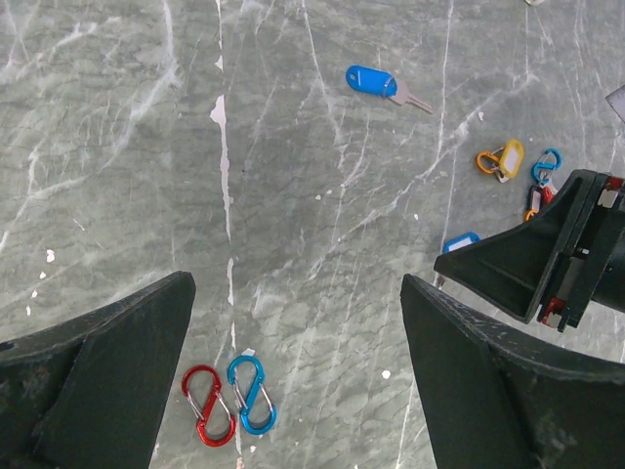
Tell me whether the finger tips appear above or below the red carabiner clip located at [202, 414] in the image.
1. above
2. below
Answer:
1. above
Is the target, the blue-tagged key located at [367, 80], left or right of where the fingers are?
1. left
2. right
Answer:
2. right
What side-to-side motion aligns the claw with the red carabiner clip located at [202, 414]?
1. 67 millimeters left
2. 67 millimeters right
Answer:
1. 67 millimeters left
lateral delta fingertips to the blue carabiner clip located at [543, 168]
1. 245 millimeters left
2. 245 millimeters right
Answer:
2. 245 millimeters right
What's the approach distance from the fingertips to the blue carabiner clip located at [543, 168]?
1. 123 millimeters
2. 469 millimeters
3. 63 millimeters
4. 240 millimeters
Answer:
4. 240 millimeters
